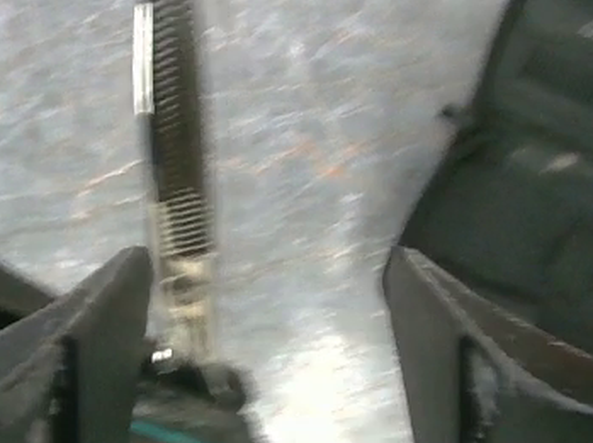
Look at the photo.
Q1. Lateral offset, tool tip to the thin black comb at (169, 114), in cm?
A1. Looks like 1.9 cm to the left.

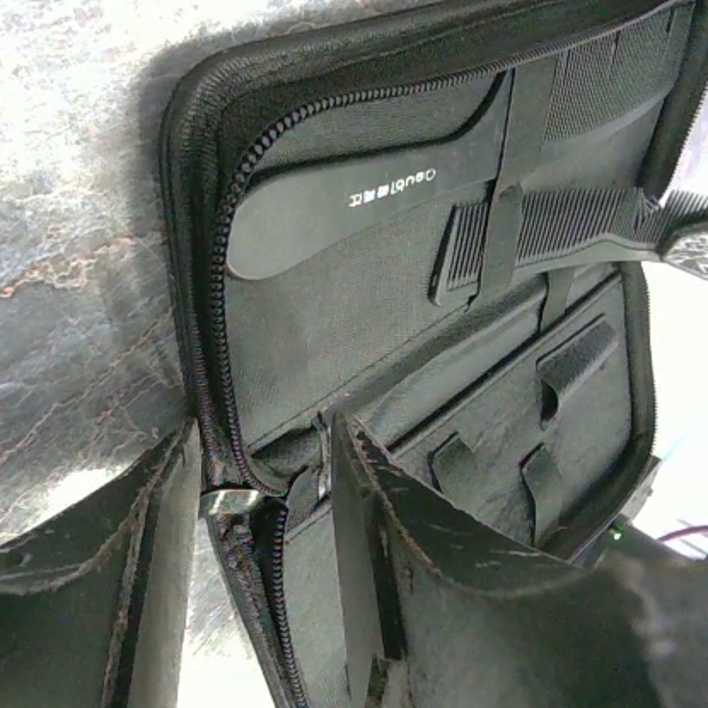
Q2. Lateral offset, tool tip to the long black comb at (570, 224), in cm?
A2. Looks like 9.8 cm to the right.

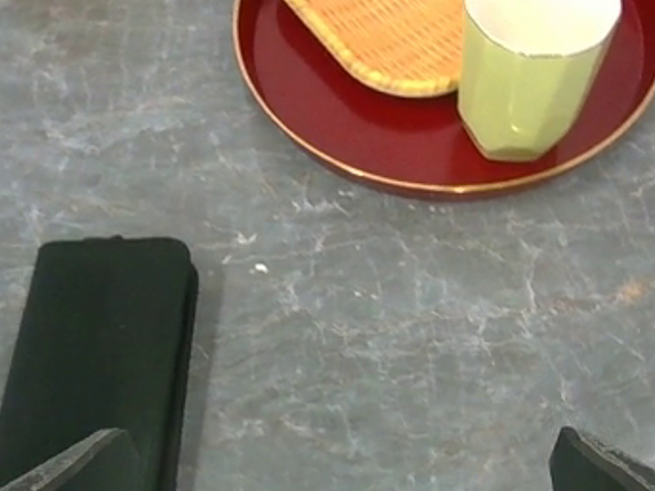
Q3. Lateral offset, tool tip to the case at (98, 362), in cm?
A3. Looks like 14.5 cm to the left.

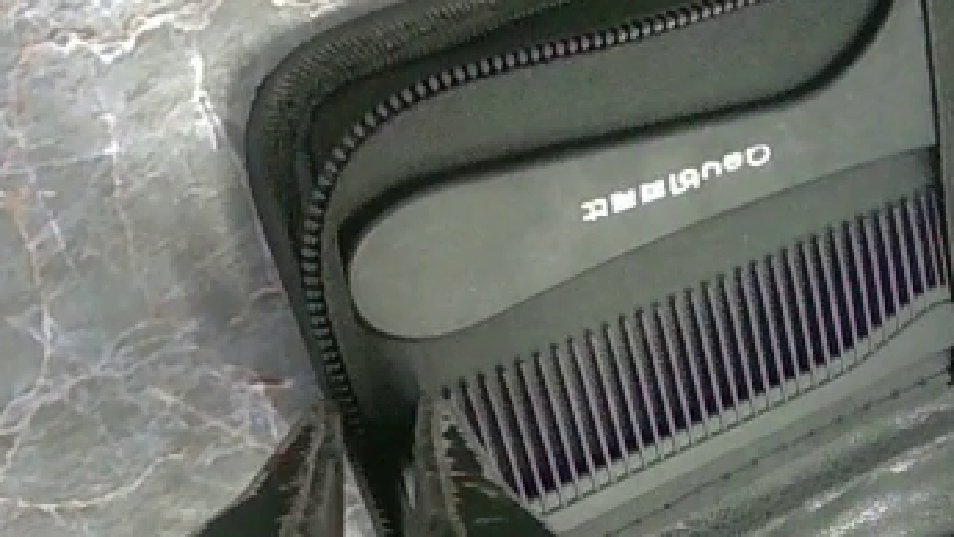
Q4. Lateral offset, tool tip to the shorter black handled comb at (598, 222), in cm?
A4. Looks like 3.1 cm to the right.

